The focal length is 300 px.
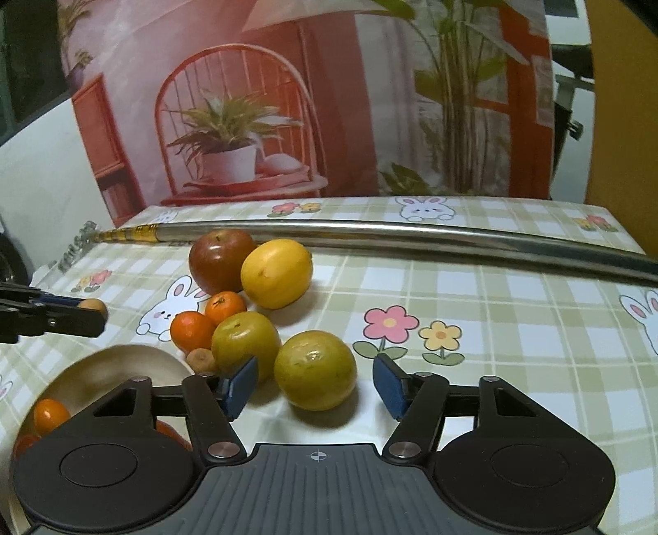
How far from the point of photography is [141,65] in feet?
1.697

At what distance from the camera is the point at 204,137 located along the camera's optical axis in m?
0.630

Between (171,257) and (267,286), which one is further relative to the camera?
(171,257)

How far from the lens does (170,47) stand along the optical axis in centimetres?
48.5

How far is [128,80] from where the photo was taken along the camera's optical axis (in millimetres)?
545

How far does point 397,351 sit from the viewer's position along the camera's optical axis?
20.4cm

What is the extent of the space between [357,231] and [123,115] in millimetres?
758

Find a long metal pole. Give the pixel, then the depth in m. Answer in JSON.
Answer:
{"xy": [391, 233], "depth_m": 0.286}

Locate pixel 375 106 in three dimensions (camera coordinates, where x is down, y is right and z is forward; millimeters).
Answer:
(-354, 118, 515)

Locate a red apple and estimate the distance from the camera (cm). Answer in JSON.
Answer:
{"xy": [220, 259], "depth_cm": 26.0}

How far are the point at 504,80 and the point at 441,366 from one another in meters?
0.567

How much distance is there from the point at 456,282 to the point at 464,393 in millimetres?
183

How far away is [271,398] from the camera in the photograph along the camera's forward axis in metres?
0.192

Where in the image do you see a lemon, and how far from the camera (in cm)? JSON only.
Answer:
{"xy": [276, 273], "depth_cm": 23.5}

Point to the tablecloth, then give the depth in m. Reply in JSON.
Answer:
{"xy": [514, 329], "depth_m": 0.191}

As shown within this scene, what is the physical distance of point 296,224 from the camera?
1.075 ft

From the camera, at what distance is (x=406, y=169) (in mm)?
584

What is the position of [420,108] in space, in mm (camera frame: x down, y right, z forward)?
(-345, 204, 493)

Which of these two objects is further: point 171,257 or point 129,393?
point 171,257

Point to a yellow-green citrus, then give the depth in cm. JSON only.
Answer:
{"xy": [315, 369], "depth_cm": 16.0}

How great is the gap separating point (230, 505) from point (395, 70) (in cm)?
63.3

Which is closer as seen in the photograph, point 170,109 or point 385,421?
point 385,421
